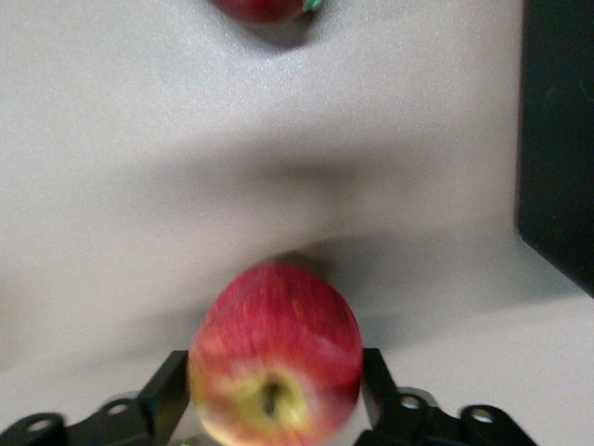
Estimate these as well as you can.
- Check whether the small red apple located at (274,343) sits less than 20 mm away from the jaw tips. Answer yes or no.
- No
